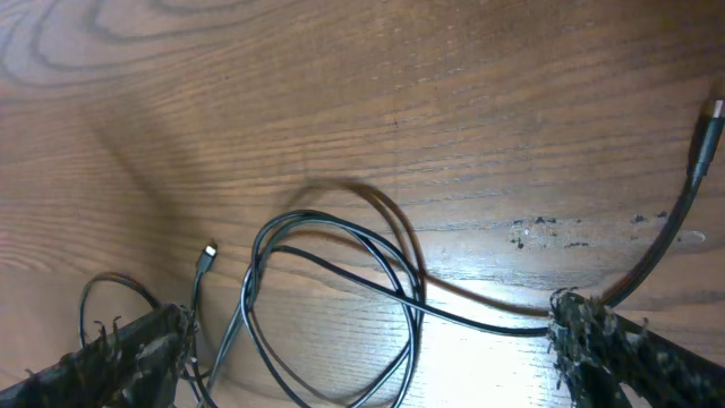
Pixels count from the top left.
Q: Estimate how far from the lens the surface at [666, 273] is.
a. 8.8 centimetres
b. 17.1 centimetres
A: b.
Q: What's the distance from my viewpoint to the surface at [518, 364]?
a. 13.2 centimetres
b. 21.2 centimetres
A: b.
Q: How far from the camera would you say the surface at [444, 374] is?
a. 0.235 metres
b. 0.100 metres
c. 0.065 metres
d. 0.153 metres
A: a.
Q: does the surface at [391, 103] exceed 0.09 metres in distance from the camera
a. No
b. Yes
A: b.
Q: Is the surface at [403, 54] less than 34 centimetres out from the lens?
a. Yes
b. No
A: a.
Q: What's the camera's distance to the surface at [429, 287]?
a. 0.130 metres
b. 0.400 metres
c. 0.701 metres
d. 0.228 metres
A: d.
